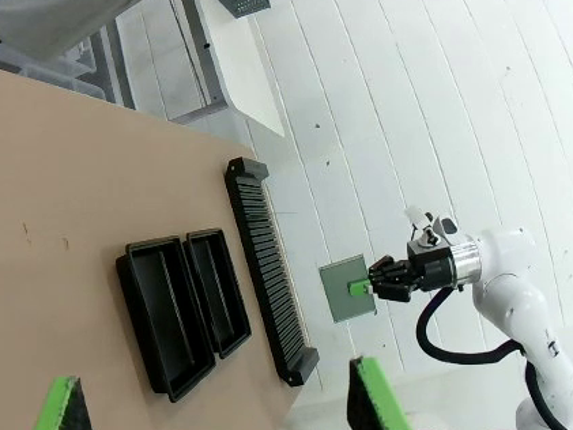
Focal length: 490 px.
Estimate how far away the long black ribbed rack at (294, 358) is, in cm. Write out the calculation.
Physical size ≈ 47.9 cm
Edge pixels: (241, 157), (303, 383)
Size in the image = √((303 - 241)² + (383 - 157)²) = 234 px
Distance = focal length × physical size / size in the image = 490 × 47.9 / 234 = 100.3 cm
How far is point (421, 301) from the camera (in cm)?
196.5
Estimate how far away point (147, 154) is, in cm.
71.4
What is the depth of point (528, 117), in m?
1.73
